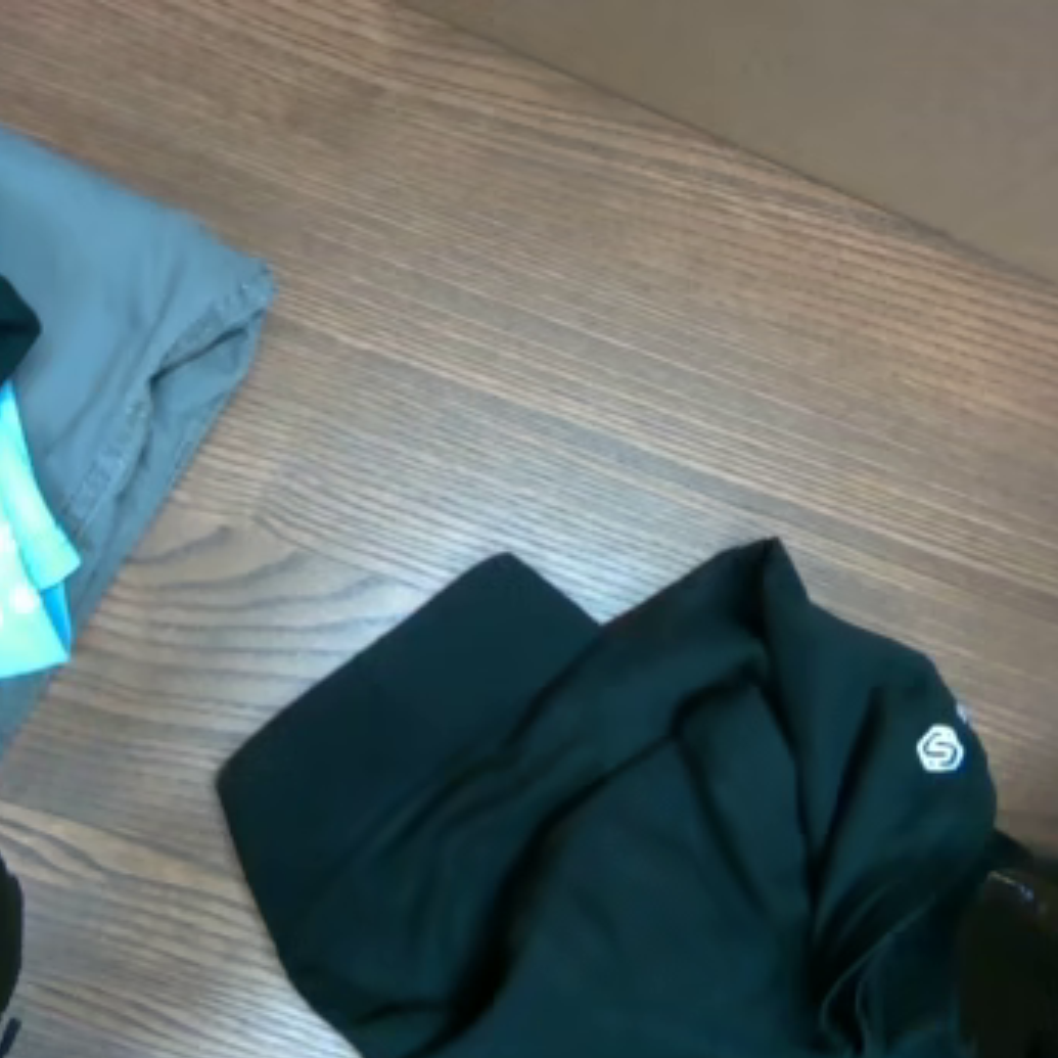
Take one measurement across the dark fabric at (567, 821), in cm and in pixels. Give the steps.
True size ≈ 30.1 cm
Opposite edges: (231, 821), (992, 821)
Size in pixels = 992 - 231 = 761 px
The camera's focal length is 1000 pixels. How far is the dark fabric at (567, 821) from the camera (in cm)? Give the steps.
Depth = focal length · true size / size in pixels = 1000 · 30.1 / 761 = 39.6 cm
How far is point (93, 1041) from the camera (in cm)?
34.8
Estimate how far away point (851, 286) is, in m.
0.479
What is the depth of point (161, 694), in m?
0.375
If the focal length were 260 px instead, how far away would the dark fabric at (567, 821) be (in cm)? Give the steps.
Depth = focal length · true size / size in pixels = 260 · 30.1 / 761 = 10.3 cm
